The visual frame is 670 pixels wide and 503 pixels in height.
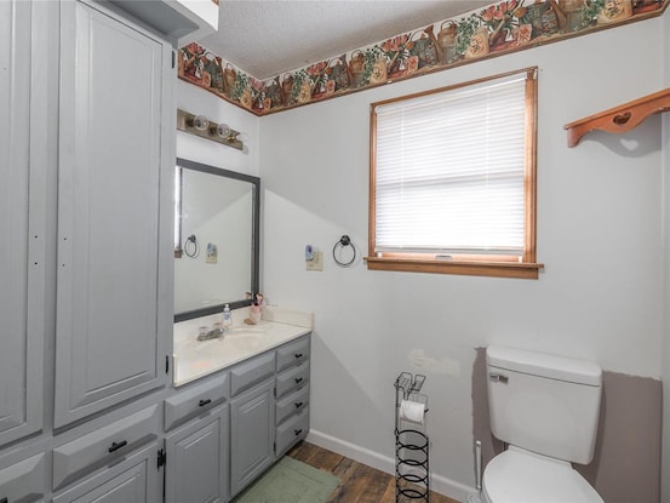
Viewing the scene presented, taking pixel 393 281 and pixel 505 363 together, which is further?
pixel 393 281

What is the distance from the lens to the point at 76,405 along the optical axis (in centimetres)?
112

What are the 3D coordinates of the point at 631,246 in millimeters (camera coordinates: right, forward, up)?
(1331, 1503, 21)

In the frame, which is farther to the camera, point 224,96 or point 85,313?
point 224,96

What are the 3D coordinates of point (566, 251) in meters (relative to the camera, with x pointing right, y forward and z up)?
(1.12, 1.62, 0.00)

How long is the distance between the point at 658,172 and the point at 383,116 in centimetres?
138

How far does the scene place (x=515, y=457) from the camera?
1.50 metres

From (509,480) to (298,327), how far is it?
147cm

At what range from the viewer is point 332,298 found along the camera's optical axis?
229 centimetres

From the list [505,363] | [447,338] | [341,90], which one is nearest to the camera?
[505,363]

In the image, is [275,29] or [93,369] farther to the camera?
[275,29]

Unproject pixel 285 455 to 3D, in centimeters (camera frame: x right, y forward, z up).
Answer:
(-33, 224, -136)

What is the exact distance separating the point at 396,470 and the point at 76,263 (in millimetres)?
1922

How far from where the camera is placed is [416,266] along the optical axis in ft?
6.49

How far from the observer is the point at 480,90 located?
182cm

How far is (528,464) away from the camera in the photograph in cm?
146

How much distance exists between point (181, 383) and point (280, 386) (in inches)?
30.0

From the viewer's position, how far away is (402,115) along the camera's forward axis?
2047 millimetres

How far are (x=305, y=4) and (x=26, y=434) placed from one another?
2.16 meters

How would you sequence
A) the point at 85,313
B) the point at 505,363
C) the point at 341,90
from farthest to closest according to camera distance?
the point at 341,90 > the point at 505,363 > the point at 85,313

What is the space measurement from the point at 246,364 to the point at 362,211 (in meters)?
1.15

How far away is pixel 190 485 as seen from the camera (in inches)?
60.3

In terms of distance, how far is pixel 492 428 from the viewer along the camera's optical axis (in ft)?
5.41
